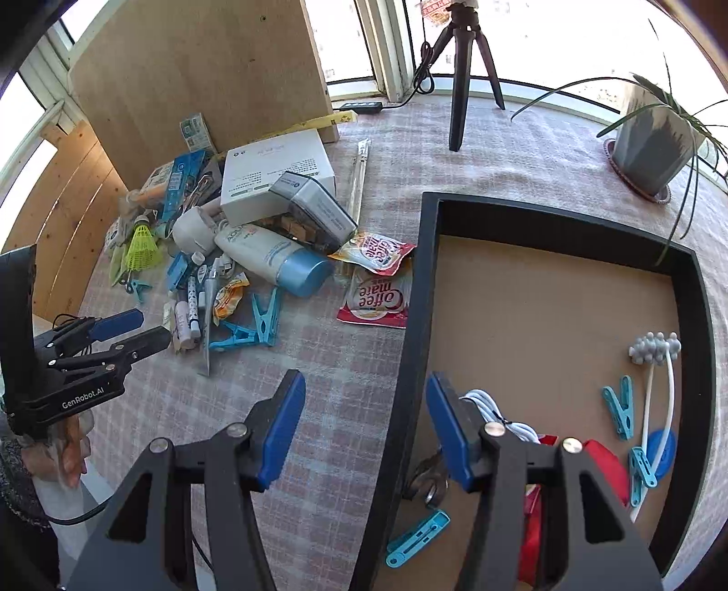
how far away is the black tripod @ (460, 86) from the camera in this shot
(Unit: millimeters) Just the number.
Answer:
229
how far away is the tray @ (412, 318) from the camera in this shot
(Unit: millimeters) Just the number.
Answer:
172
how far away is point (151, 280) from the camera in this shot
(Unit: millimeters) Just the number.
Answer:
315
how far away is the pink checked cloth @ (345, 363) from the camera in this shot
(Unit: millimeters) Just the number.
Answer:
218
how far away is point (571, 191) from the camera in this shot
(Unit: millimeters) Just the number.
Answer:
234
how far away is point (225, 438) from the camera in this shot
(Unit: millimeters) Just the number.
Answer:
69
